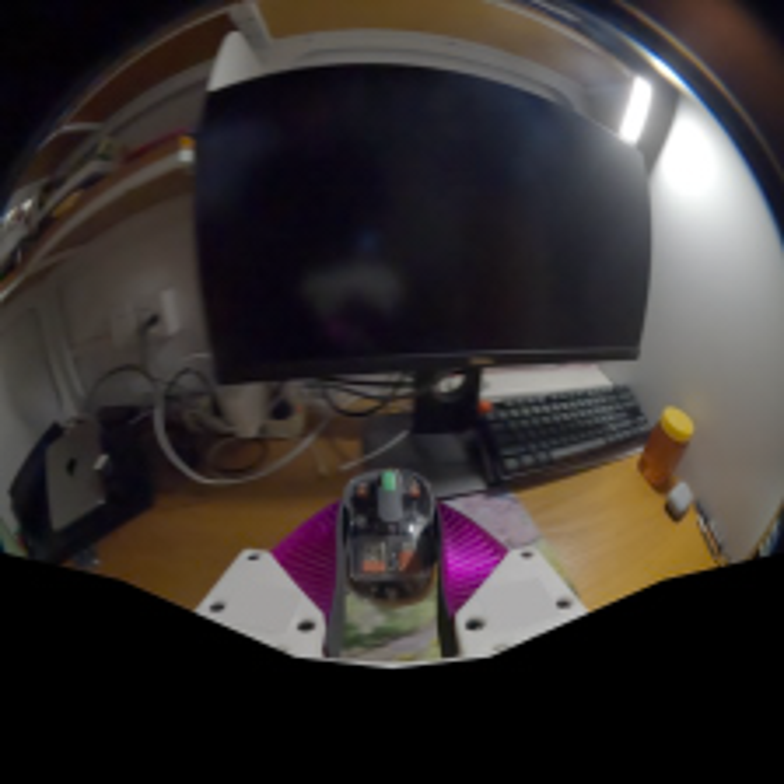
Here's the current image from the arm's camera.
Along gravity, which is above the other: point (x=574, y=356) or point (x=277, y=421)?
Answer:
Point (x=574, y=356).
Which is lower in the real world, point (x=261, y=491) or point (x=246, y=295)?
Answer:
Point (x=261, y=491).
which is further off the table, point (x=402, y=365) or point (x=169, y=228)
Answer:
Point (x=169, y=228).
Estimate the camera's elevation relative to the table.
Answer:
12.7 inches.
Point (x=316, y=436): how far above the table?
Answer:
0.0 inches.
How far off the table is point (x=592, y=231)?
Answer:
13.5 inches.
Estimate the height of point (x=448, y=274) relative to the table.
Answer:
10.9 inches.
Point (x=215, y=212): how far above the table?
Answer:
13.8 inches.
